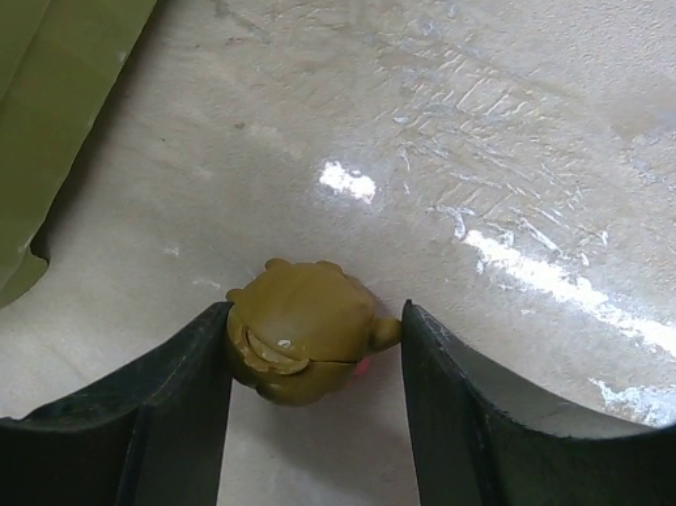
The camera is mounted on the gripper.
1. Give the depth of the spot at (490, 256) relative to the camera. (in centimetres)
16.0
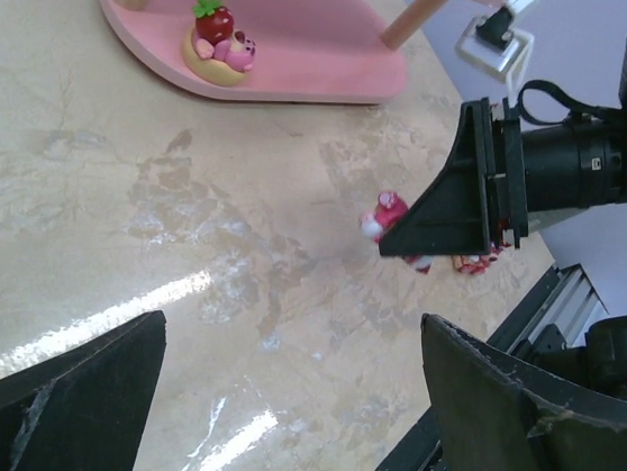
2. Give the depth of the spot at (361, 198) relative to the camera. (in centimetres)
49.2
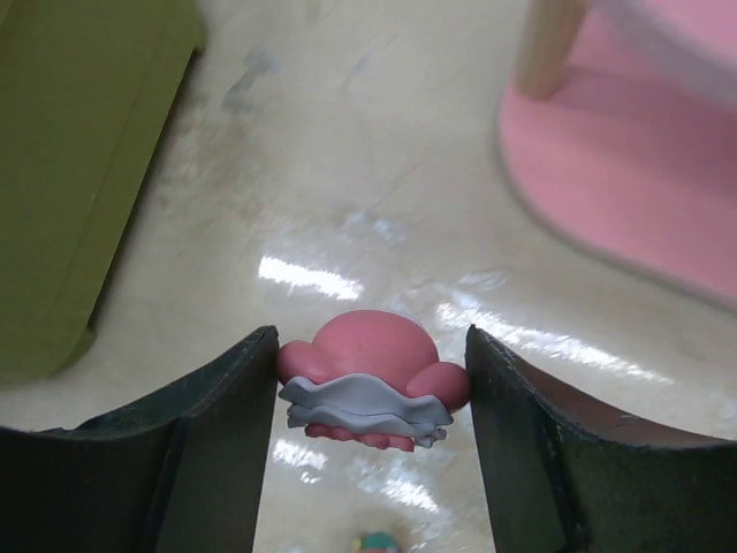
3. Give the depth of the spot at (404, 494) relative to the camera. (in centimetres)
29.0
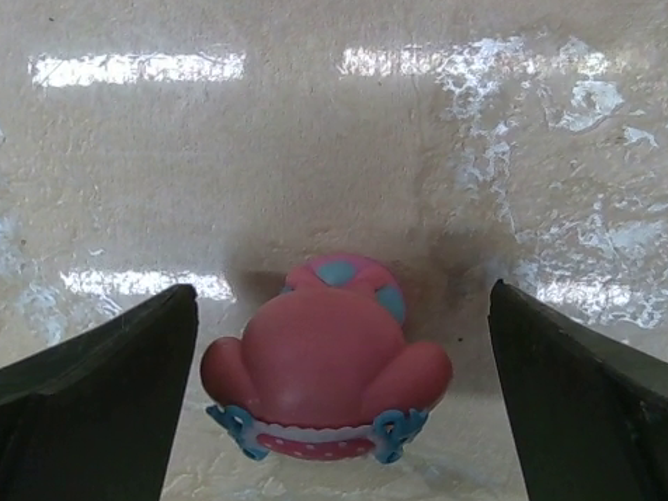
4. Give the depth of the spot at (535, 13) relative to the camera. (in centimetres)
14.1
